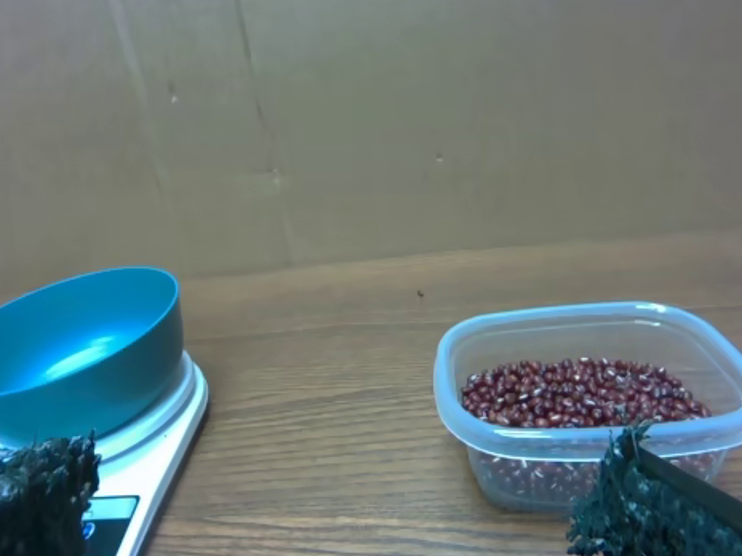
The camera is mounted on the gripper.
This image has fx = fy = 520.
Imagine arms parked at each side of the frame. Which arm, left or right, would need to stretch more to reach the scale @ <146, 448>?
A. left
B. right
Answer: B
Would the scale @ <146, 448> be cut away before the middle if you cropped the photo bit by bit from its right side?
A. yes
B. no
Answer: B
